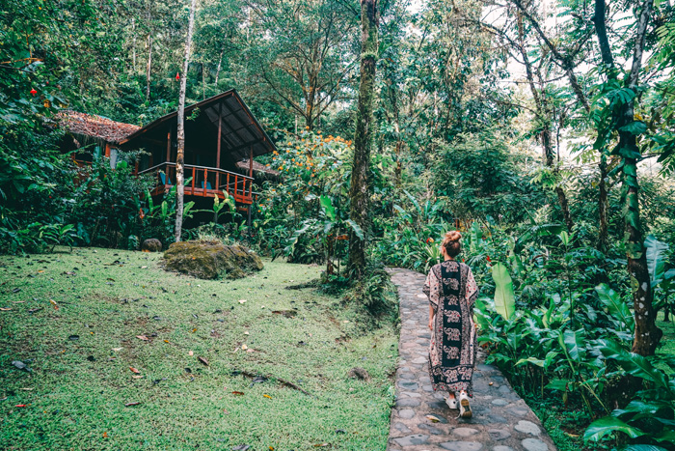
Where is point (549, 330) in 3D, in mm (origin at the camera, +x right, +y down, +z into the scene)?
(1982, 984, 3299)

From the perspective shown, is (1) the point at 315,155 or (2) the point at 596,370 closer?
(2) the point at 596,370

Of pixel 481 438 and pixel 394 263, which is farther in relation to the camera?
pixel 394 263

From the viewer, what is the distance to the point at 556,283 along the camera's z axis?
14.3ft

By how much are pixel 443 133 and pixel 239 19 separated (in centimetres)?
1517

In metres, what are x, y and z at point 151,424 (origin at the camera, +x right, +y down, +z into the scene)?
(-1.22, 1.30, 2.31)

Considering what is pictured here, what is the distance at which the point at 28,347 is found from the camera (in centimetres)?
287

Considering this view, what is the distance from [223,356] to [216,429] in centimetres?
111

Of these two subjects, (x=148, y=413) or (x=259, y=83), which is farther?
(x=259, y=83)

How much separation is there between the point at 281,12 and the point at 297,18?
890 millimetres

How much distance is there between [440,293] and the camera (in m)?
3.22

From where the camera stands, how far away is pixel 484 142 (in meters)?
9.72

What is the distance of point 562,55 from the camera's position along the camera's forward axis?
7.43 m

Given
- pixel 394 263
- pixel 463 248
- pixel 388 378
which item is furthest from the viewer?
pixel 394 263

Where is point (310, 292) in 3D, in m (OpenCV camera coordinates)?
(-0.48, 1.17, 6.18)

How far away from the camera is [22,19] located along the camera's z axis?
3.13m

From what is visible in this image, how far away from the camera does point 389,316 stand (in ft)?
19.1

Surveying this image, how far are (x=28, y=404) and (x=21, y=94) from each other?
2.07m

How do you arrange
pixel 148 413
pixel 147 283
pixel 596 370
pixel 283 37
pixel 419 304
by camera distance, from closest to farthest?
pixel 148 413, pixel 596 370, pixel 147 283, pixel 419 304, pixel 283 37

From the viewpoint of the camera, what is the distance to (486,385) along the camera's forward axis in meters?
3.48

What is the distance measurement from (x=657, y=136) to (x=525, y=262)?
4.23 m

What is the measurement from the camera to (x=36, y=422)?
2.09 m

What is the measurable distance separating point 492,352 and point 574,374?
121cm
